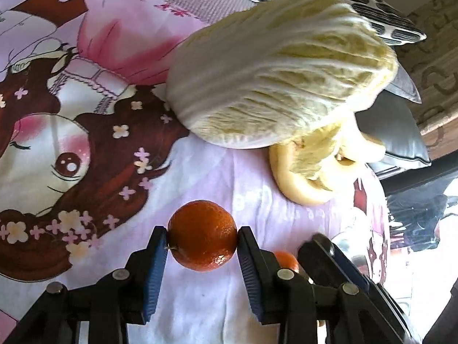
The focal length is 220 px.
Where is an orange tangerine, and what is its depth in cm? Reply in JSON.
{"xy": [202, 235], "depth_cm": 10.9}
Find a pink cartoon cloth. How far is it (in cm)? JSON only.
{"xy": [37, 144], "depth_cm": 13.1}
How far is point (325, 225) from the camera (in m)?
0.279
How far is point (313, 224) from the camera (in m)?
0.266
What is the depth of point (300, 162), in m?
0.162
